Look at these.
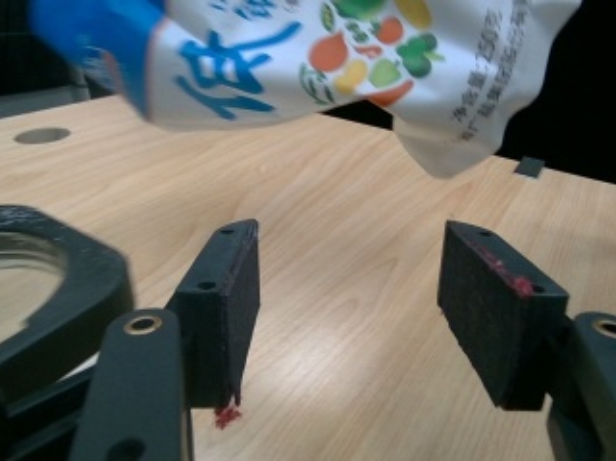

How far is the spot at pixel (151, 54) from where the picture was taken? 153 mm
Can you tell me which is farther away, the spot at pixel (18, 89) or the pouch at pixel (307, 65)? the spot at pixel (18, 89)
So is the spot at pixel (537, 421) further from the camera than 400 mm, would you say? no
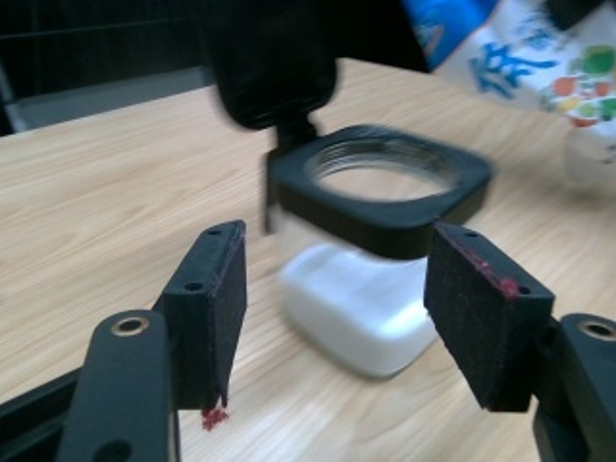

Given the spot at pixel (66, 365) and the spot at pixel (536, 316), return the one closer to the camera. the spot at pixel (536, 316)
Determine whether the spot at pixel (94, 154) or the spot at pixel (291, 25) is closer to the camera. the spot at pixel (291, 25)
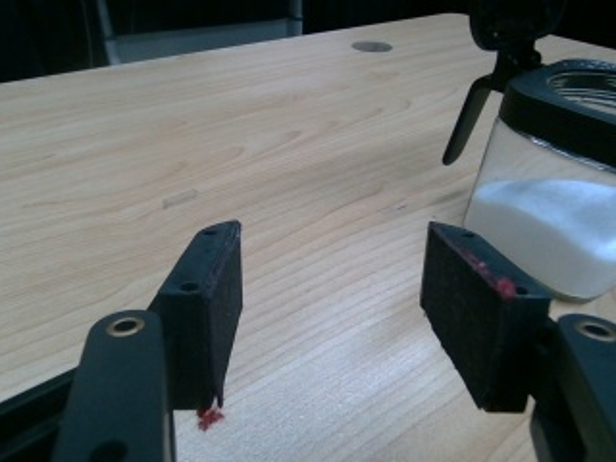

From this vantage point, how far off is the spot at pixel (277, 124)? 331 mm
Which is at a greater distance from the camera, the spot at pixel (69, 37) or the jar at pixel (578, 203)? the spot at pixel (69, 37)
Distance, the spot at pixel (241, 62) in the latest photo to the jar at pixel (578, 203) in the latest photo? 370 mm
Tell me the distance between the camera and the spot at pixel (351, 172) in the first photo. 372 mm
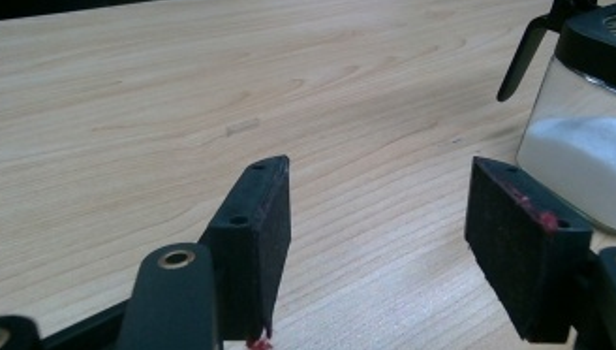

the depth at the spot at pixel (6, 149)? 242 mm
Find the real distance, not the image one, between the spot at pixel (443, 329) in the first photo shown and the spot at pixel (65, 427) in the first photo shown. 183 mm
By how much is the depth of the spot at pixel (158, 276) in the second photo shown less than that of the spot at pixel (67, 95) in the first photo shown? 1293 mm
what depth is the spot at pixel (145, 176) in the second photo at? 340 mm
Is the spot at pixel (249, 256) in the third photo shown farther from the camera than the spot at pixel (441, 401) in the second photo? yes
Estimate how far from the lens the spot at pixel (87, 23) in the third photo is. 1401 mm
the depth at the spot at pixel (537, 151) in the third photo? 174 mm
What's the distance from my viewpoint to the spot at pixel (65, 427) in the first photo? 61 mm
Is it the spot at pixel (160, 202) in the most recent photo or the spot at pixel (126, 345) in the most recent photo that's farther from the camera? the spot at pixel (160, 202) in the most recent photo
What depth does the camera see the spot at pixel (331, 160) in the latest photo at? 228 mm
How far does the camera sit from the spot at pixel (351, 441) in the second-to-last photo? 140 mm
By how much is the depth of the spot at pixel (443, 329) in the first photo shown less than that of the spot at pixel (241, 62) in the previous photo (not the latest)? 237 mm
